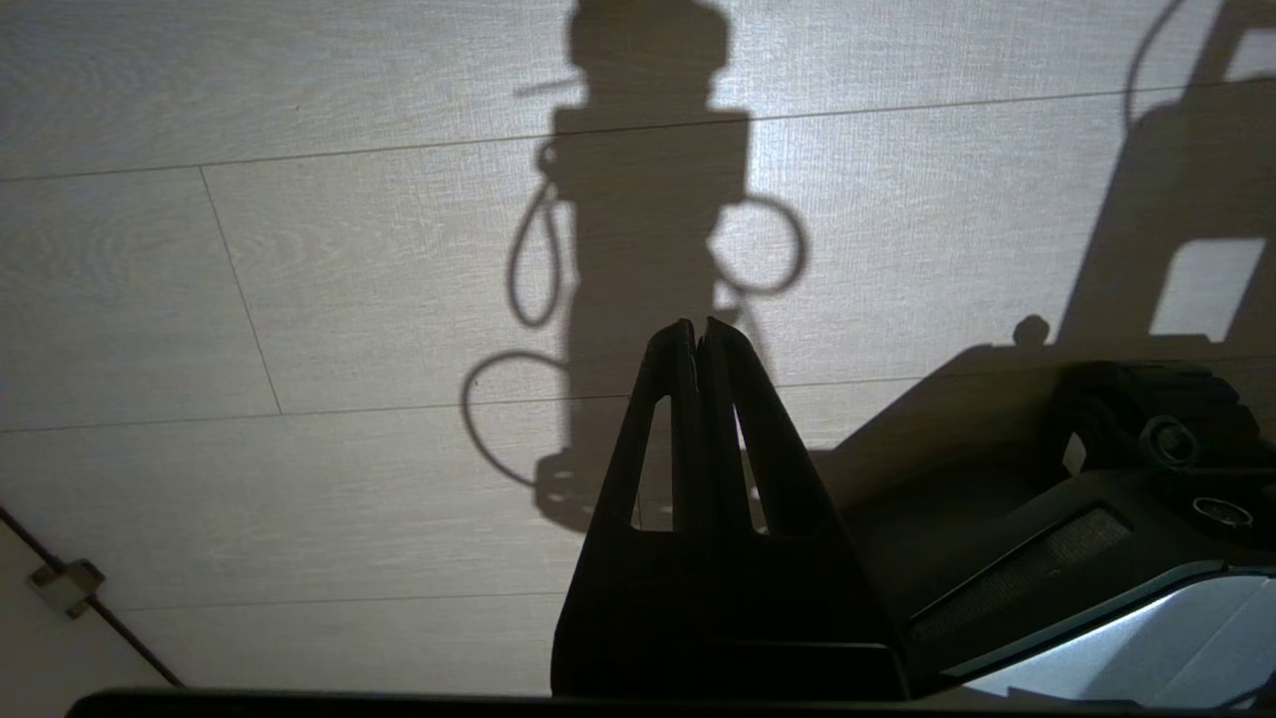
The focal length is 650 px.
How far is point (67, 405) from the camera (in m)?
0.536
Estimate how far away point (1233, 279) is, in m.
0.461
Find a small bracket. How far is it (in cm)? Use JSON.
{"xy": [64, 584], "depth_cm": 57.8}
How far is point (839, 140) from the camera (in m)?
0.432
